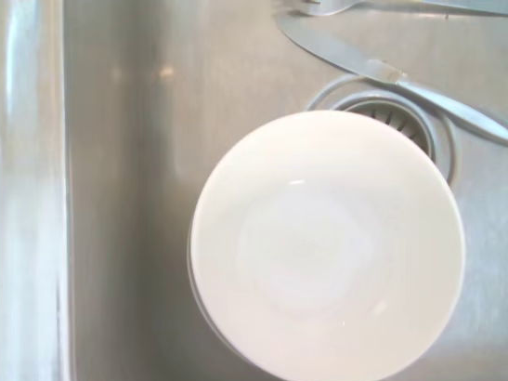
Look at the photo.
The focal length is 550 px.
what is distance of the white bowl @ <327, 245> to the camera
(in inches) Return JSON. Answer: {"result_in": 13.3}
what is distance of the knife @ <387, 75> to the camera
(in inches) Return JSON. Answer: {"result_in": 16.4}
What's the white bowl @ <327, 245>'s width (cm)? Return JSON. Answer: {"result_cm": 15.2}
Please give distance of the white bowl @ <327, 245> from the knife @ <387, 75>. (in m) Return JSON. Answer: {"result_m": 0.157}
